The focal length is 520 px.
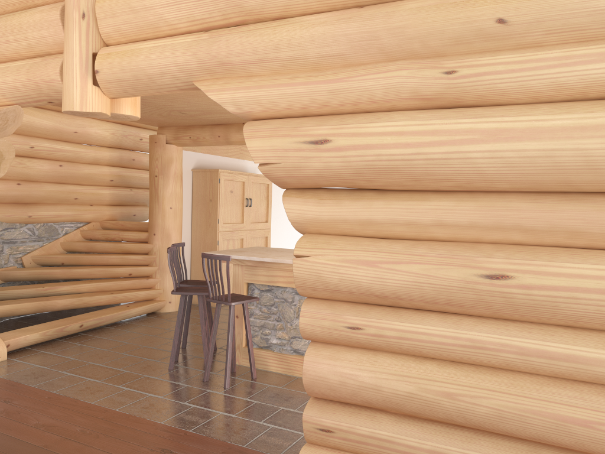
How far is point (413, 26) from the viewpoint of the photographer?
128 inches

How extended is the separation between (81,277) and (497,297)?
679cm

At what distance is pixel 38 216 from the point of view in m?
8.04

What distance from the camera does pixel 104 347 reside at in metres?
6.46

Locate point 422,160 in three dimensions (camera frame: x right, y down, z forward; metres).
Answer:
(0.73, -0.40, 3.19)

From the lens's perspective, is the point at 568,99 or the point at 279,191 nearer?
the point at 568,99

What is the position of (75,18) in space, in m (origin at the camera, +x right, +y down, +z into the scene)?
(-1.96, -1.80, 4.53)

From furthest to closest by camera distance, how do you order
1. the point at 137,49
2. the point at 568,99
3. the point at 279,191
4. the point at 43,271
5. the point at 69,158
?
the point at 279,191, the point at 69,158, the point at 43,271, the point at 137,49, the point at 568,99

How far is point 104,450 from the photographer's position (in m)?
3.84

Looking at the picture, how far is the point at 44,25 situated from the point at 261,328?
146 inches

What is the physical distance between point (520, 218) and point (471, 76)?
0.89m

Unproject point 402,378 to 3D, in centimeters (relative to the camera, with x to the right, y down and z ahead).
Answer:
(63, 96, 331)

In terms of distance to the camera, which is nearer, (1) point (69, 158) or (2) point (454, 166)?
(2) point (454, 166)

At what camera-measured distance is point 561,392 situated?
2.94 meters

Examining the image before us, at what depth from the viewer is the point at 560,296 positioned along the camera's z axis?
2.87 meters

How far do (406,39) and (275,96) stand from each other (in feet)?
3.28

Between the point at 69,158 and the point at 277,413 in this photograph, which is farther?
the point at 69,158

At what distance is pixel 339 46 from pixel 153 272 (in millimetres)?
6076

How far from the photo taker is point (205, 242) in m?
9.24

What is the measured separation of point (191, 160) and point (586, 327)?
296 inches

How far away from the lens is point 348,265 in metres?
3.45

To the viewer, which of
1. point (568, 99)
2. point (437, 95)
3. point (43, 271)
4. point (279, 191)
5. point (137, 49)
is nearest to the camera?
point (568, 99)

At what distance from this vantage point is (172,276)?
5.66 m
